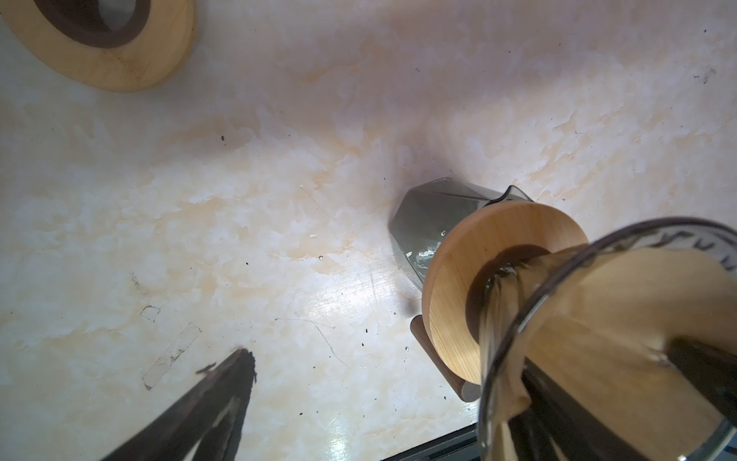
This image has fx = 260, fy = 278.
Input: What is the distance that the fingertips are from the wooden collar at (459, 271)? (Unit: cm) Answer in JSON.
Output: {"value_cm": 6}
